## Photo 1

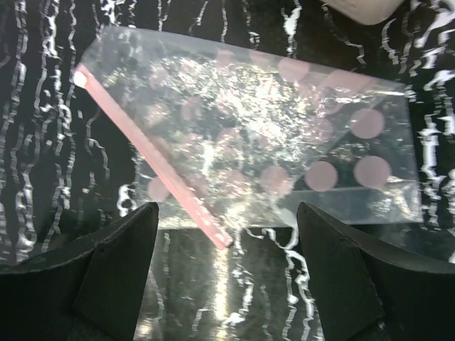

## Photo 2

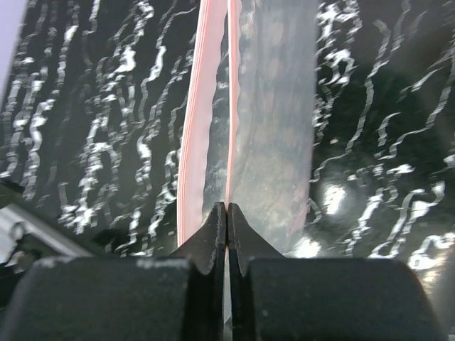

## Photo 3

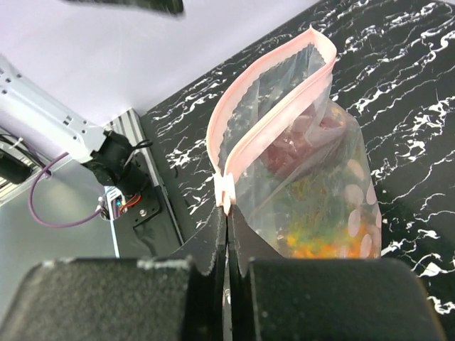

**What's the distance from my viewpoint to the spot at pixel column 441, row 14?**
Somewhere near 584 mm.

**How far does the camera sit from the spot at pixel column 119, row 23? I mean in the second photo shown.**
Estimated at 424 mm.

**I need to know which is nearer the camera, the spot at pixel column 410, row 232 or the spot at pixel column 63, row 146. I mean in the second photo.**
That's the spot at pixel column 410, row 232.

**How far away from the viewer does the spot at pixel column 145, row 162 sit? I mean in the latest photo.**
It's roughly 648 mm from the lens.

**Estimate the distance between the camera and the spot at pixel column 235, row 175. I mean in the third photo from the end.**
Roughly 268 mm.

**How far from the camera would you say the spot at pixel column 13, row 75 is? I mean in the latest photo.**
I'd estimate 396 mm.

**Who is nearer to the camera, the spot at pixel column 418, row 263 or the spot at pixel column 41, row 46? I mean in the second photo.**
the spot at pixel column 418, row 263

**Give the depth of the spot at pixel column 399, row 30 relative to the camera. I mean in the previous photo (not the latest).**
I'd estimate 314 mm.

